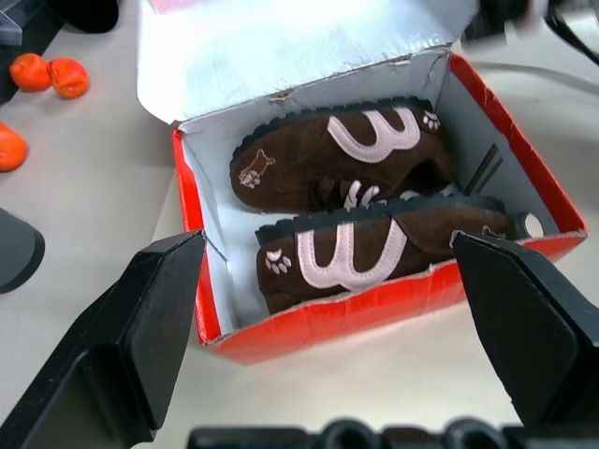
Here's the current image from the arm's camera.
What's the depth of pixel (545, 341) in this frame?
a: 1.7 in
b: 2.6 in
b
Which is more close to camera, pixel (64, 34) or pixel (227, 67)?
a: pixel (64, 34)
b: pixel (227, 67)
b
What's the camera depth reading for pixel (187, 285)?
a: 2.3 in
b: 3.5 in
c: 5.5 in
b
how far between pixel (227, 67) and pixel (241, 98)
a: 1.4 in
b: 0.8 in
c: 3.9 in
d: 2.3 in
a
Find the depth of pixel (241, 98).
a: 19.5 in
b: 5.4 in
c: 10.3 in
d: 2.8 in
c
